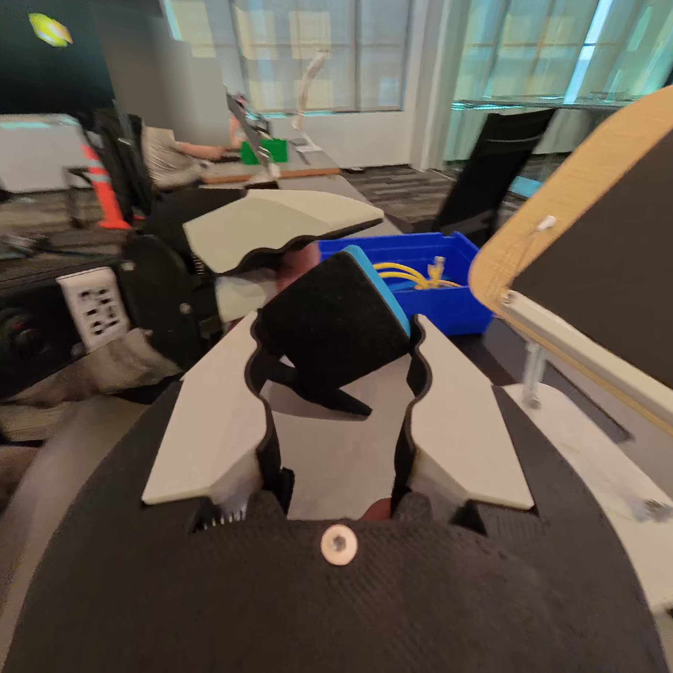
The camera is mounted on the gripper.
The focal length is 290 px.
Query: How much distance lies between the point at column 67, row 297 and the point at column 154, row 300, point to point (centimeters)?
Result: 3.6 cm
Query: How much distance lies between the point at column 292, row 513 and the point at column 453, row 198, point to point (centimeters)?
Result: 114.3 cm
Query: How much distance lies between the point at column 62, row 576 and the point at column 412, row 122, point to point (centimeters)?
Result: 571.9 cm
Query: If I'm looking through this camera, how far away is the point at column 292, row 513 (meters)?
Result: 0.292 m
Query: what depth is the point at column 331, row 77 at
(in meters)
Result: 4.119 m
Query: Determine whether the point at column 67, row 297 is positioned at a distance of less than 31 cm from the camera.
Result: Yep
